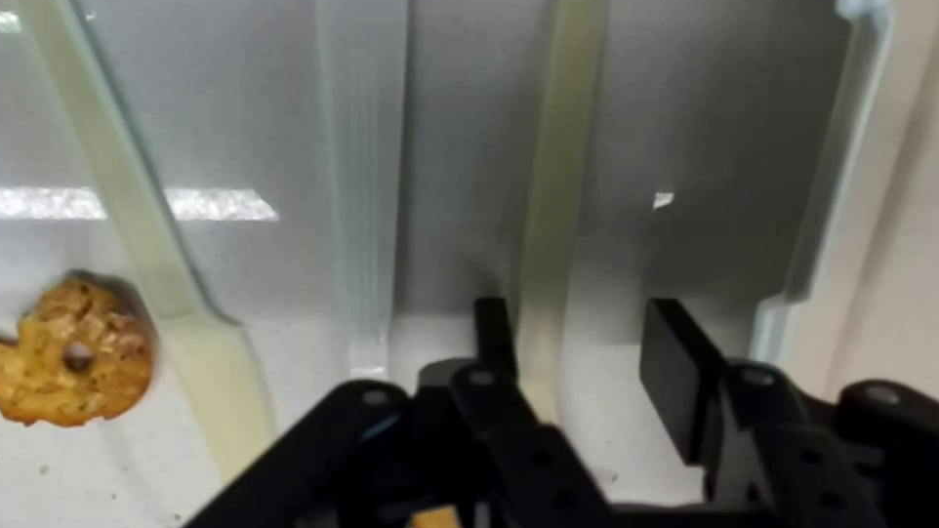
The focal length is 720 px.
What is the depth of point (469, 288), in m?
0.166
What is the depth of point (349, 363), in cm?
17.2
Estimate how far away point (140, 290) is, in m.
0.156
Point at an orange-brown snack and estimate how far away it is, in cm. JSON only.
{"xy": [61, 390], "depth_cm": 16.1}
